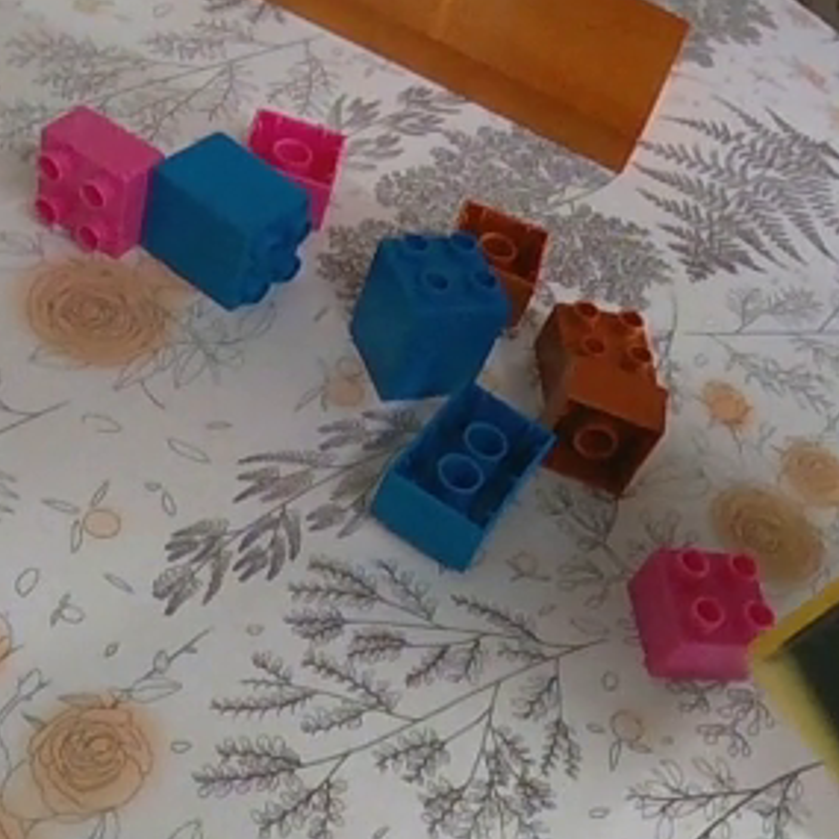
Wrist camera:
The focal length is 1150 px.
Is the pink brick at (304, 151)'s pixel column index in the image lower than the pink lego at (699, 602)'s?
A) no
B) yes
B

If this image were mirrored top-to-bottom, would the pink brick at (304, 151) then be to the right or left of the pink lego at (699, 602)?
A) right
B) left
B

From the camera, which is not to the left of the other, the blue lego at (431, 319) or the blue brick at (228, 219)?
A) the blue lego
B) the blue brick
A

To put a marker next to the blue brick at (228, 219) on the side farthest from the blue lego at (431, 319), should it go on the right or left of the blue brick at (228, 219) in the photo?
A) right
B) left
B

